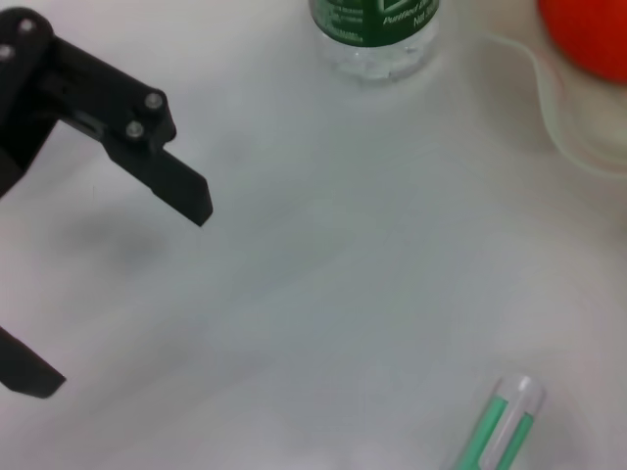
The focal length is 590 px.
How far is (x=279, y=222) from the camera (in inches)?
10.10

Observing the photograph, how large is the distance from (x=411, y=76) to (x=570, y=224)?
0.10 m

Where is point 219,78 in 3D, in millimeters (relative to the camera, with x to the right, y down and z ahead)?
(-49, -77, 290)

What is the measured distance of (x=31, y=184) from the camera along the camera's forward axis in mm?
281

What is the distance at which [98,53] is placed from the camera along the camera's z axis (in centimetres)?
30.7

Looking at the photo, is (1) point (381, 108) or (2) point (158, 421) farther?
(1) point (381, 108)

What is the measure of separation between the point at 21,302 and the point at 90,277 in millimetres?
32

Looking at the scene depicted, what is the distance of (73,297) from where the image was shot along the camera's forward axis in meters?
0.26

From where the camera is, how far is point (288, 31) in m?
0.29

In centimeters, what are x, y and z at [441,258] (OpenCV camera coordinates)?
(4.9, 0.9, 24.1)

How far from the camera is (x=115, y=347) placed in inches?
9.65

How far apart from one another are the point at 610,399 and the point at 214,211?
17.3cm

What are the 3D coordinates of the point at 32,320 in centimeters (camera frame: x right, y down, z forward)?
(-12.2, 3.6, 25.4)

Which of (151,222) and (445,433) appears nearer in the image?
(445,433)

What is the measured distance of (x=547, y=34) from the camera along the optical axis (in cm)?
26.5

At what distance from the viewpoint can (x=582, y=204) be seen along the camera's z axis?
0.793 ft

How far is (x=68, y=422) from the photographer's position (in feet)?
0.77

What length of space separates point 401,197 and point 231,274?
79mm

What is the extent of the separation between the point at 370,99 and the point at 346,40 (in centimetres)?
3.1

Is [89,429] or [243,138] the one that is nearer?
[89,429]

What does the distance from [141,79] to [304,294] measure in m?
0.14
